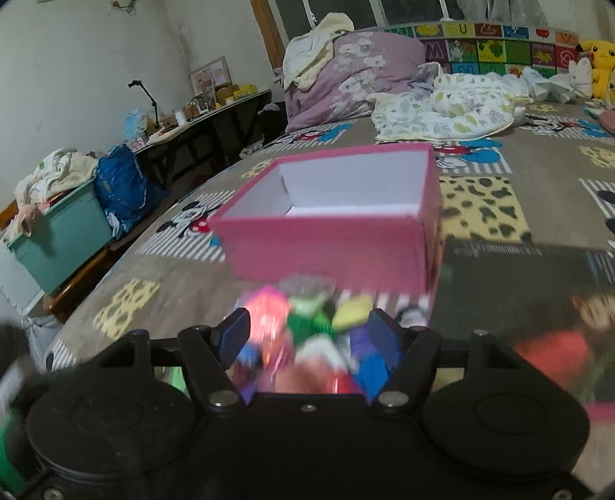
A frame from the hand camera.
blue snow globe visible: 0
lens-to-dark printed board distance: 24 cm
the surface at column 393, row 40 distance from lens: 110 cm
